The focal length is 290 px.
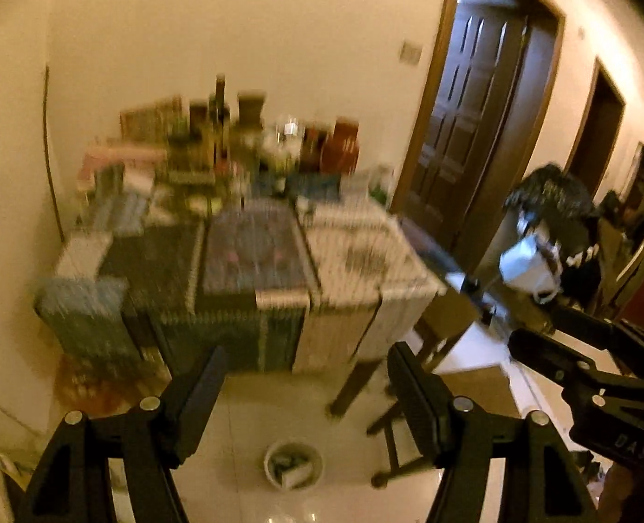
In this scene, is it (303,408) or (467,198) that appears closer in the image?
(303,408)

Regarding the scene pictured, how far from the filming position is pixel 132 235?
1.583 feet

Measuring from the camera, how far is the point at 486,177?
154.3cm

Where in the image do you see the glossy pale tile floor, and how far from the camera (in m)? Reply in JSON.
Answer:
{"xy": [260, 500], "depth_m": 0.654}

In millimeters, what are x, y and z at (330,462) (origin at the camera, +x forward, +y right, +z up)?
(804, 39, -689)

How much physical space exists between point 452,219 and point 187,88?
5.859 ft

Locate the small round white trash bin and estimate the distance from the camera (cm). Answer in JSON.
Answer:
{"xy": [293, 465], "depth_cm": 72.8}

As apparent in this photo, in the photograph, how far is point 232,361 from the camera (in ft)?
1.595

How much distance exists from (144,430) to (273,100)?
100.5 cm

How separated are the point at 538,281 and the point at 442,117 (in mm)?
1275

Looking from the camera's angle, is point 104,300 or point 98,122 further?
point 98,122

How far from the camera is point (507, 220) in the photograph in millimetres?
1478

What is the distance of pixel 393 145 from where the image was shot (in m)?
1.082

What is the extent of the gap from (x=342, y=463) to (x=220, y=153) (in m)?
1.074

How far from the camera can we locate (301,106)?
2.951 feet

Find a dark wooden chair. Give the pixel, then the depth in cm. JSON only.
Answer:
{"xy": [486, 390], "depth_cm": 65.4}

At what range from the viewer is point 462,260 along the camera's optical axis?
1.837 m

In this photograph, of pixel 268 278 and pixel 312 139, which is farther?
pixel 312 139

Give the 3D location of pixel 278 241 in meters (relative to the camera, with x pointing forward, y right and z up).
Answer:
(0.548, -0.084, 0.040)

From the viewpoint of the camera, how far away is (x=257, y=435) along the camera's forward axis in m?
0.833
